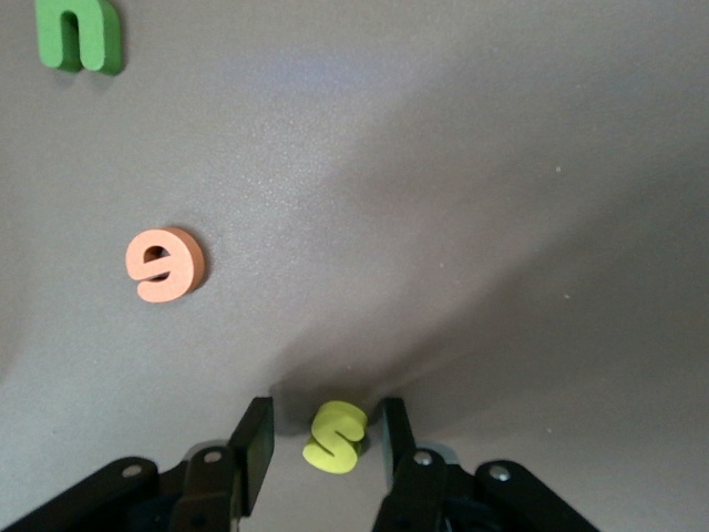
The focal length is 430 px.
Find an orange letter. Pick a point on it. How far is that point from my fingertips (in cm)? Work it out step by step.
Where the fingertips would meet: pixel (329, 423), depth ≈ 16.4 cm
Orange letter: pixel (167, 264), depth ≈ 14.9 cm
Forward = object depth - fingertip depth = 14.9 - 16.4 = -1.5 cm
Right of the fingertips ≈ -5.5 cm
Down from the fingertips ≈ -6.1 cm
Distance = √(forward² + right² + down²) = √((-1.5)² + (-5.5)² + (-6.1)²) = 8.3 cm
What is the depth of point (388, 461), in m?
0.136
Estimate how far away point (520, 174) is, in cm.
13.5
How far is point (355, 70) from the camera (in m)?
0.136
